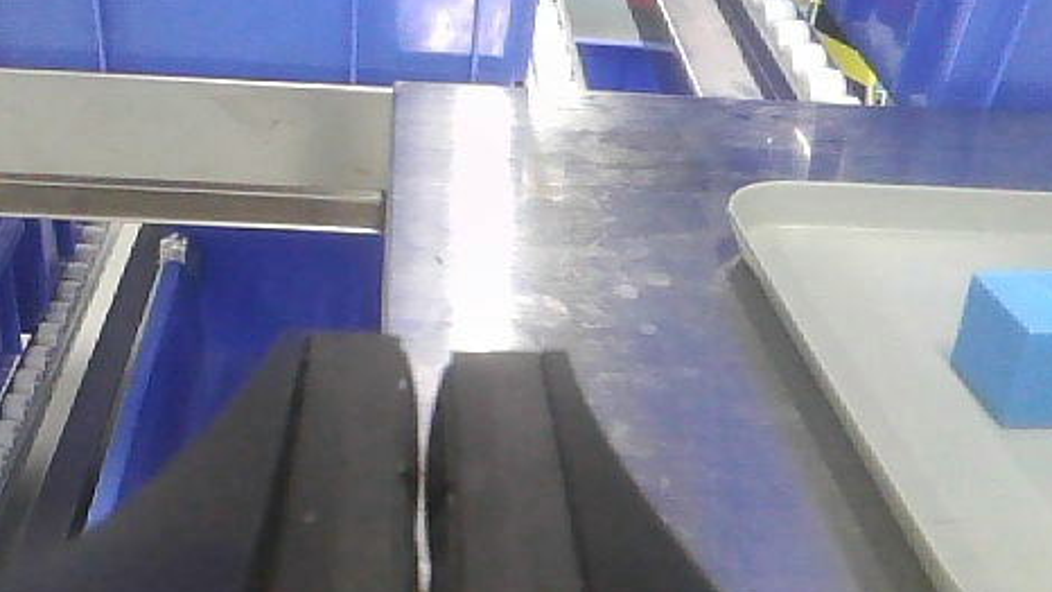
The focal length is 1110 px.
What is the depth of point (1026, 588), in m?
0.28
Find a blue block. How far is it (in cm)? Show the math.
Position in the image: (1044, 344)
Opposite edges: (1047, 272), (1047, 428)
Size in the image = 428 - 272 = 156 px
True size ≈ 4.8 cm
Depth = focal length * true size / size in the image = 1110 * 4.8 / 156 = 34.2 cm
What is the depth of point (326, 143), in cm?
60.5
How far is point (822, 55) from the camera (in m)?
0.72
